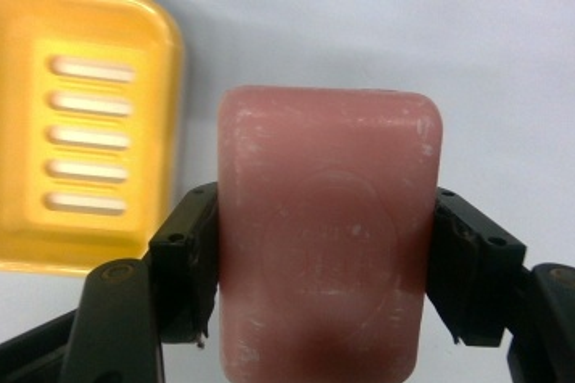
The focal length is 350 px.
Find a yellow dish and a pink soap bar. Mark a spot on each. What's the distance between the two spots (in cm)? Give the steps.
Yellow dish: at (66, 66), depth ~ 17.3 cm
Pink soap bar: at (329, 152), depth ~ 7.5 cm
Gap in the image plane ~ 13.0 cm
Depth gap = 17.3 - 7.5 = 9.8 cm
Straight-line distance = sqrt(gap in the image plane**2 + depth gap**2) = sqrt(13.0**2 + 9.8**2) = 16.3 cm
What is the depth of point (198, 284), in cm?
7.2
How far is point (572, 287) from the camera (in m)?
0.061
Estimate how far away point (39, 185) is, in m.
0.177
